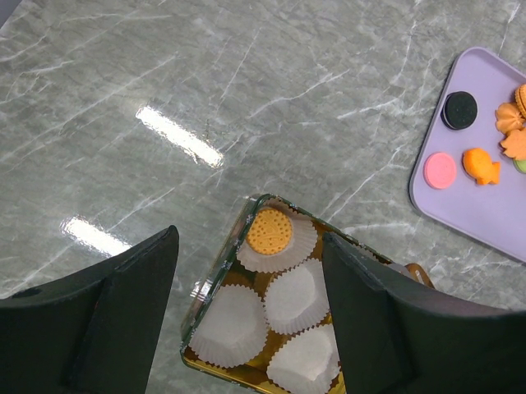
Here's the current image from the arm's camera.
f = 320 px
(1) Is there more horizontal room between the purple tray @ x=488, y=213 and the left edge of the photo than between it and the right edge?
A: yes
B: no
Solution: A
(2) Is the x-value of the pink disc @ x=439, y=167 larger than that of the paper cup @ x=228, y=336 in the image?
A: yes
B: no
Solution: A
(3) Printing this photo line by line beginning at the top, would the black disc @ x=459, y=111 start printing earlier than the paper cup?
A: no
B: yes
Solution: B
(4) If the photo were flipped upside down, which of the black disc @ x=459, y=111 or the paper cup would end up nearer the bottom edge?
A: the black disc
B: the paper cup
Solution: A
(5) Going straight to the paper cup from the pink disc @ x=439, y=167, does the wrist move toward the image's left or right side?
A: left
B: right
Solution: A
(6) If the purple tray @ x=488, y=213 were knocked straight sideways toward the closer of the photo's left and right edges, which edge would it head for, right or left?
A: right
B: left
Solution: A
